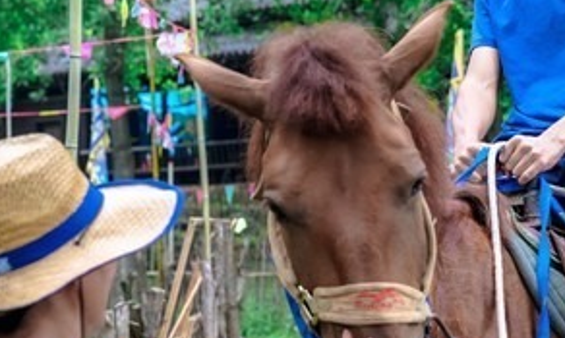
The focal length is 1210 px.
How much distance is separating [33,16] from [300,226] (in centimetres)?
1889

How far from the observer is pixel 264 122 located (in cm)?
274

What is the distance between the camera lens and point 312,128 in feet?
8.42

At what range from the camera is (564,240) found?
327 centimetres

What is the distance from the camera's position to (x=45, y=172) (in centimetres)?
194

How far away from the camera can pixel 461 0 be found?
46.9 ft

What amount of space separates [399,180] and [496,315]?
0.60 m

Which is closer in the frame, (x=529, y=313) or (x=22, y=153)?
(x=22, y=153)

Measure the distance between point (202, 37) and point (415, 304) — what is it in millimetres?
14310

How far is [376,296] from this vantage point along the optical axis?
8.04ft

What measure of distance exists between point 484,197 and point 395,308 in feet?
2.72

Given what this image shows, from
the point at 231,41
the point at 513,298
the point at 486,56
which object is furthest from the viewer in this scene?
the point at 231,41

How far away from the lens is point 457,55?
12917 millimetres

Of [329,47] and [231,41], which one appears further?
[231,41]

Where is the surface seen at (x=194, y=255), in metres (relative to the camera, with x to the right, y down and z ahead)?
(-0.75, 0.74, 10.52)

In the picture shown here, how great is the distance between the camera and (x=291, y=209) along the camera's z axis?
255 cm

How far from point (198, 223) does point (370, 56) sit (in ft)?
21.6

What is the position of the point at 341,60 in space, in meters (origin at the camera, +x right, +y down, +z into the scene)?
(0.13, -0.24, 2.65)

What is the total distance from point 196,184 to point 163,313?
17849mm

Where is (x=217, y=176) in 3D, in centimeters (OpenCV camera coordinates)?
(-124, 15, 2370)

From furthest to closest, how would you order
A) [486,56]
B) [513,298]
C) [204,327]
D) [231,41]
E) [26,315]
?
[231,41] > [204,327] > [486,56] > [513,298] > [26,315]

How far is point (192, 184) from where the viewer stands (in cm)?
2492

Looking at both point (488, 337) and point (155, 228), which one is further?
point (488, 337)
